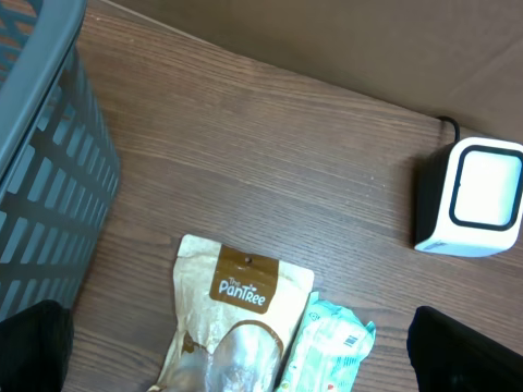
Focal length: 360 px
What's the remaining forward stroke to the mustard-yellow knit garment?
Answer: I don't see any mustard-yellow knit garment in this image.
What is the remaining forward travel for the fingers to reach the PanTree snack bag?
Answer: 7.9 in
